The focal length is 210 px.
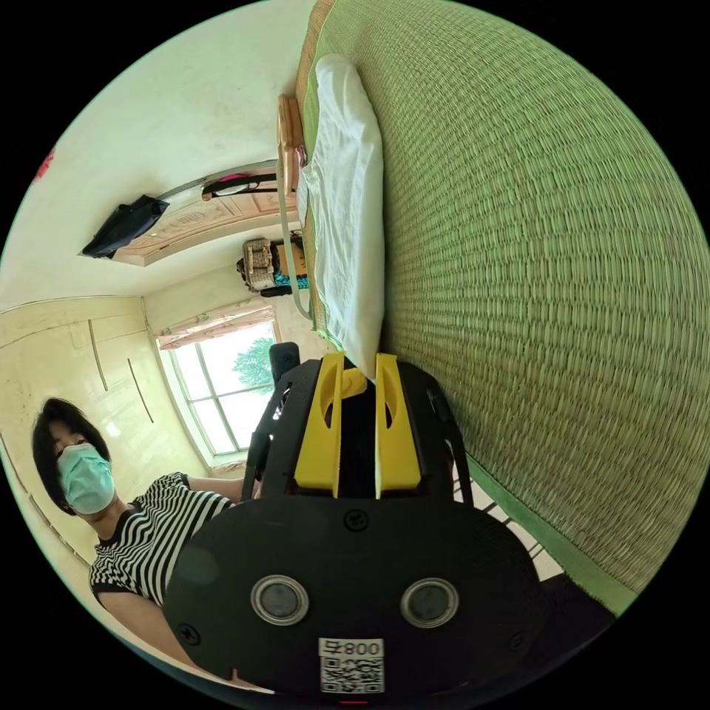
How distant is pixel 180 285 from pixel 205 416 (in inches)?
85.95

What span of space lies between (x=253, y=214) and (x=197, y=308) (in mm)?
1686

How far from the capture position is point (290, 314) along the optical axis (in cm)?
267.4

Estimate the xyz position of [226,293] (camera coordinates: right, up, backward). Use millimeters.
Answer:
(-1738, 891, -2369)

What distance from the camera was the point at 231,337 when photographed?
268.0 cm

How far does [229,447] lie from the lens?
3.269 m

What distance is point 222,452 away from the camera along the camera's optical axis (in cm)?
326.6

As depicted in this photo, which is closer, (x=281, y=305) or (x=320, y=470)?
(x=320, y=470)

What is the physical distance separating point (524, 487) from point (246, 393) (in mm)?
3529

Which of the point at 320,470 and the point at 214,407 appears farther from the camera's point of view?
the point at 214,407

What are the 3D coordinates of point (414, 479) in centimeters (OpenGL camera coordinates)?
(1.9, -3.9, -6.0)

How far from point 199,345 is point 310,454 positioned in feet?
11.416

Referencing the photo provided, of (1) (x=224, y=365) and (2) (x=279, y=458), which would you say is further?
(1) (x=224, y=365)

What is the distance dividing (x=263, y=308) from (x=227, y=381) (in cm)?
135.4

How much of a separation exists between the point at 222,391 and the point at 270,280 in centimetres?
207.9

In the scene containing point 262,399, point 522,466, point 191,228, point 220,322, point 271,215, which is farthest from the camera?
point 262,399

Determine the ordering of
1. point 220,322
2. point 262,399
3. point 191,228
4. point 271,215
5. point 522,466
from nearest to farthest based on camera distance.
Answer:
point 522,466 < point 191,228 < point 271,215 < point 220,322 < point 262,399

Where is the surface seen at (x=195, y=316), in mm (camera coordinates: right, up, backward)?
(-2232, 606, -2322)

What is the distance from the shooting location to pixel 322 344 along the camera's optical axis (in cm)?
289.6

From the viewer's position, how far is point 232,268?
2279mm

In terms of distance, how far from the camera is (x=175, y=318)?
2.251 metres

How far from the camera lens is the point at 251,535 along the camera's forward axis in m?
0.038

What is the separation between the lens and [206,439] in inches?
121.09
